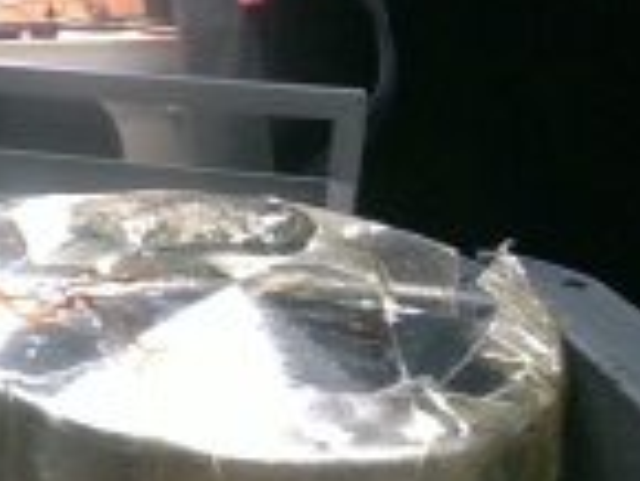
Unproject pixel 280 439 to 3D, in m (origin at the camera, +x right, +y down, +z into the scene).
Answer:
(-0.003, 0.014, 0.067)

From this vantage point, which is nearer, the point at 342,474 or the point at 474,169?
the point at 342,474

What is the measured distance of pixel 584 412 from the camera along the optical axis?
0.09 m

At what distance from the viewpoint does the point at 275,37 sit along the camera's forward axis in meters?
1.67

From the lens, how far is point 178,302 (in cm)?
8.5

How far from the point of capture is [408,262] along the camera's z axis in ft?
0.33

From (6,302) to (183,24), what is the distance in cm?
163.4

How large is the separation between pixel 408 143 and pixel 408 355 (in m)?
1.68

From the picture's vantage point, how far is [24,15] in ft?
6.80

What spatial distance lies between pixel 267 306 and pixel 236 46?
5.173ft

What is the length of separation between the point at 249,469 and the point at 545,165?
1.60m

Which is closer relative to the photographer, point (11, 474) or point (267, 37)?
point (11, 474)

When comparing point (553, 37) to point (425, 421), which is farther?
point (553, 37)

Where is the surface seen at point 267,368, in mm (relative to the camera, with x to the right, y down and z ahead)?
(-4, 10, 76)

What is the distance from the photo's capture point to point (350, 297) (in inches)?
3.56

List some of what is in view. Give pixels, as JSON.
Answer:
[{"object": "clear jar", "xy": [236, 447]}]

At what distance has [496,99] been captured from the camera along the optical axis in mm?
1678

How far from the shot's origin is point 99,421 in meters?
0.07
